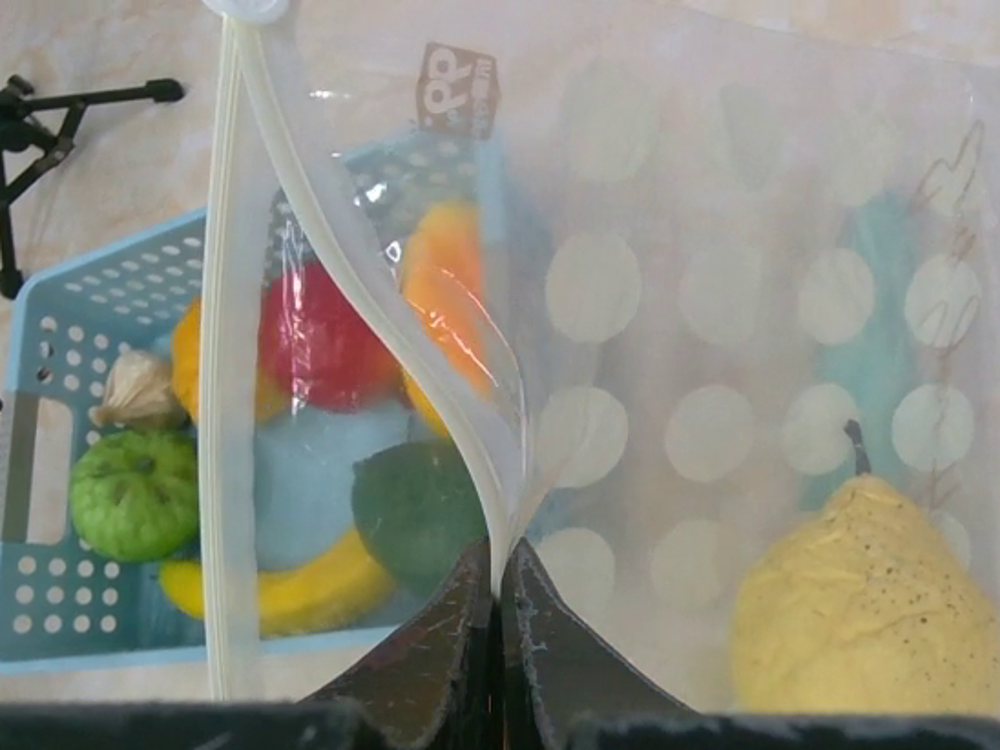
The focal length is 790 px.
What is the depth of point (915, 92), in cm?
31.6
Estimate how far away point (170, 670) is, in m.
0.43
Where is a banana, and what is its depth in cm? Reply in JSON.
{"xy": [318, 597], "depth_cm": 35.4}
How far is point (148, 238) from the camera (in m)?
0.39
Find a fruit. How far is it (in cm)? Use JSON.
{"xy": [135, 469], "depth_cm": 39.2}
